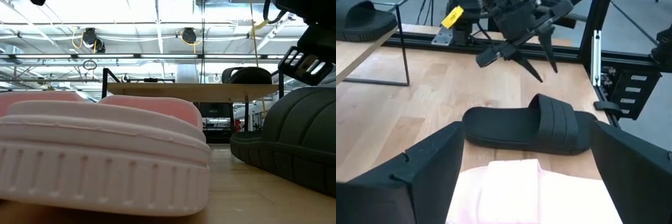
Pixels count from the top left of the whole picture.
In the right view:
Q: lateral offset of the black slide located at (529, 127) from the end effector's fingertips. Right 2.8 cm.
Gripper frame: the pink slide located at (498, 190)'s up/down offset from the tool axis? Down 15.5 cm.
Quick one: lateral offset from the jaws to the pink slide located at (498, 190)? Left 2.1 cm.
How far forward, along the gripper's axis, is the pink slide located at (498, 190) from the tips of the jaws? 13.6 cm.
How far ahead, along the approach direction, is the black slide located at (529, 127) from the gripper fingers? 28.3 cm.
